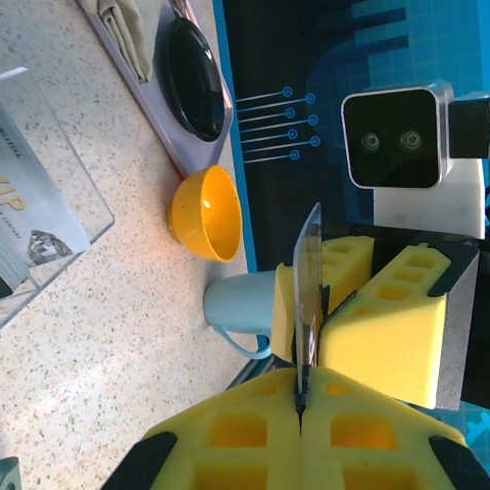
The sideways correction needed to align the end effector with the silver VIP card near x=10, y=219 is 16.2 cm left.
Depth-wise, along the approach, the silver VIP card near x=10, y=219 lies in front of the fingers by 13.1 cm.
To bring the tool in line with the pale blue mug near x=237, y=306, nudge it left.
For the fingertips to be even with the pale blue mug near x=237, y=306, the arm must advance 33.6 cm.
